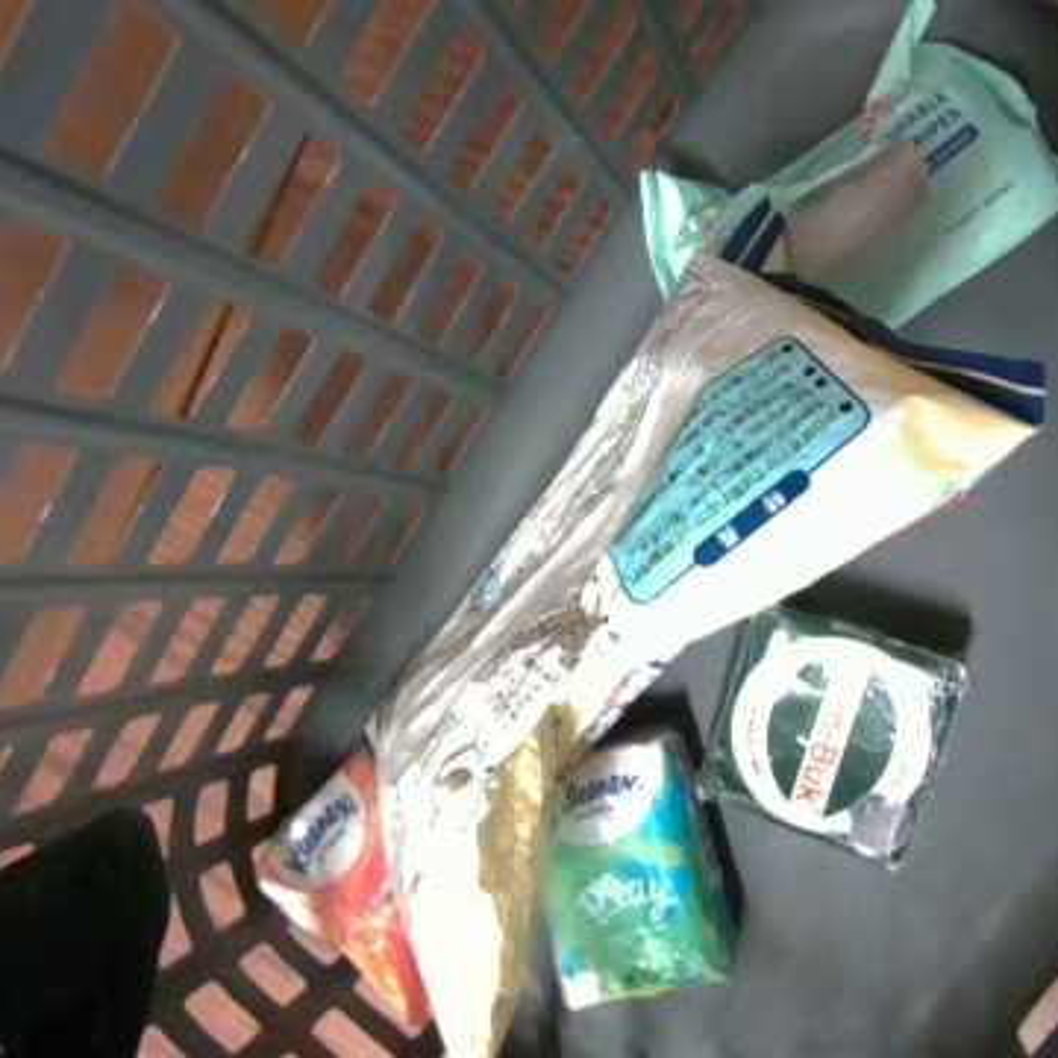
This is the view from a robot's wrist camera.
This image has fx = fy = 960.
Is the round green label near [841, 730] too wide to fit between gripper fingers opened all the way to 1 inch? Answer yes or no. yes
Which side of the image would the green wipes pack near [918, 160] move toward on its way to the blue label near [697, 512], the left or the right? left
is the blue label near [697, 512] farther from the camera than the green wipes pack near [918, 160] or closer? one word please closer
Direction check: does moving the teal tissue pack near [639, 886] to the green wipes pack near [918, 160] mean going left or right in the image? right
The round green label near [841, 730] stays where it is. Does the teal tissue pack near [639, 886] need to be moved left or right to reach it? right
